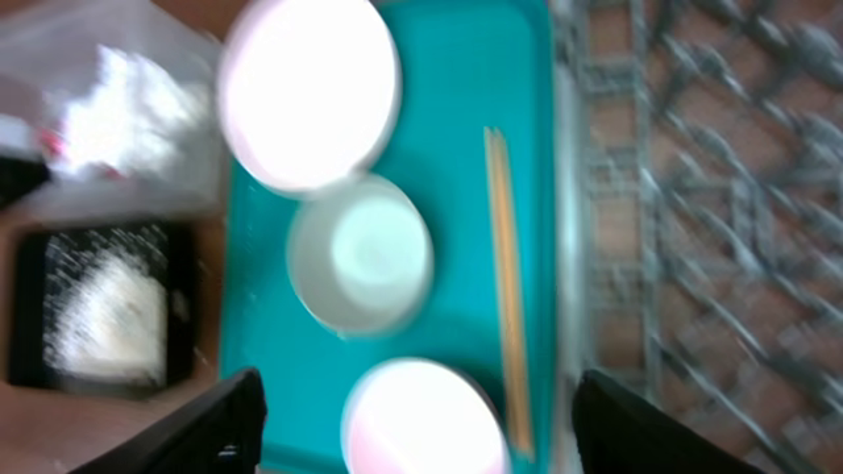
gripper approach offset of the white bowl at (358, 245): 10.2 inches
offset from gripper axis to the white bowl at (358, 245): left by 2.1 inches, then down by 3.5 inches
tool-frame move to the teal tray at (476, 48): right by 1.8 inches, then up by 2.6 inches, then forward by 12.0 inches
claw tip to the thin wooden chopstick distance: 9.5 inches
